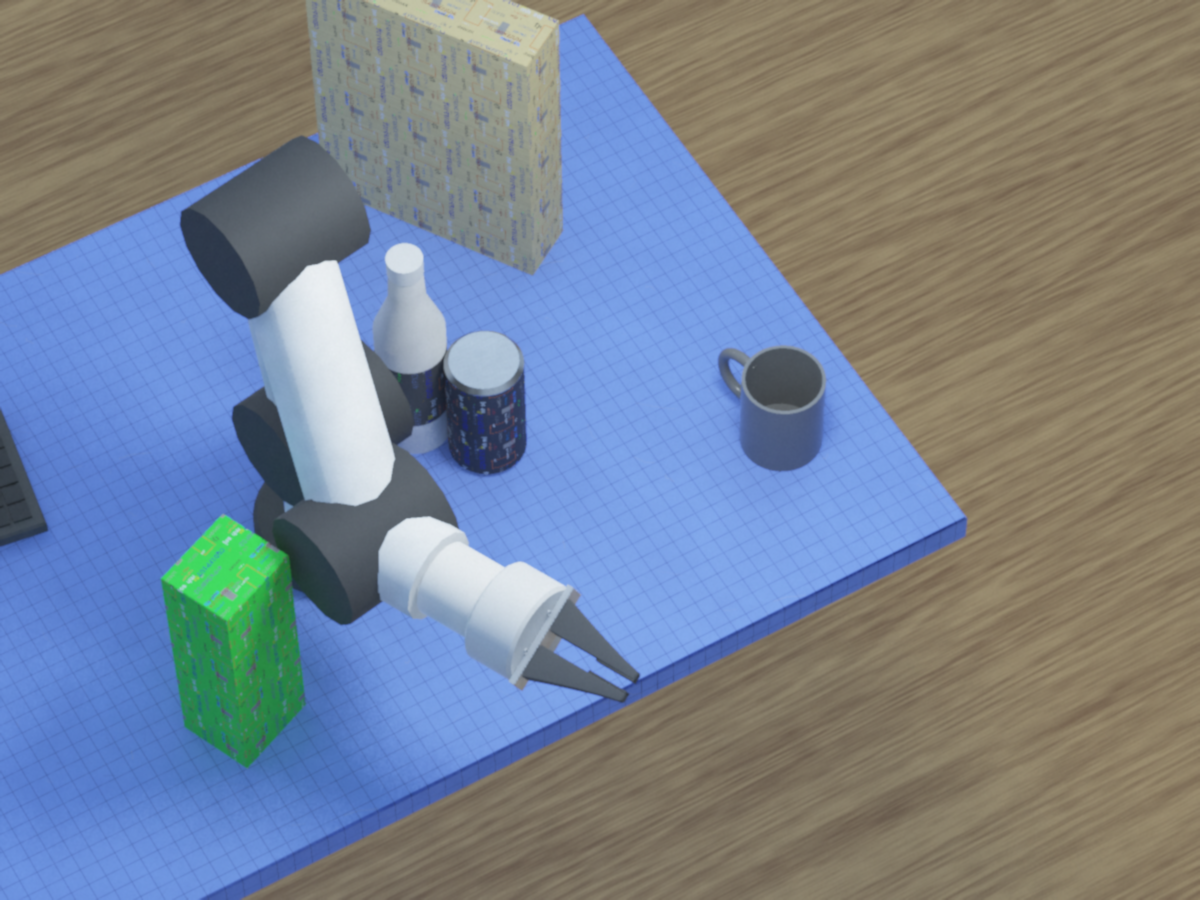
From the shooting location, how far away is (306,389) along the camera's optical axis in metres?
3.292

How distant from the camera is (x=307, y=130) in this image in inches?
194.25

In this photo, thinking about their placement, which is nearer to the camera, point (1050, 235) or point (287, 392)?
point (287, 392)

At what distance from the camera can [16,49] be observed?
5005 mm

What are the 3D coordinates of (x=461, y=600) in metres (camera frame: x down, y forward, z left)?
(0.114, 3.281, 0.105)

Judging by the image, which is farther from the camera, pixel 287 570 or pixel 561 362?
pixel 561 362

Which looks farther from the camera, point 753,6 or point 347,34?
point 753,6

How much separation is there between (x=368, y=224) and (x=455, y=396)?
28.8 centimetres

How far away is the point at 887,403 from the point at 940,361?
0.269ft

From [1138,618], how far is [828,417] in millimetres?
986

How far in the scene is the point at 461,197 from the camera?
3710 mm

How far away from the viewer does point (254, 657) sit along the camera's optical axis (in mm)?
3368

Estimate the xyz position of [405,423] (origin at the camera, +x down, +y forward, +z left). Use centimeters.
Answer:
(-2.1, 345.6, 15.5)

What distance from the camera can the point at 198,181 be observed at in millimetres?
4893

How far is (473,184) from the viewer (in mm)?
3686

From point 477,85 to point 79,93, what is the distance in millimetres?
1484

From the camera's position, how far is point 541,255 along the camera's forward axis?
147.54 inches
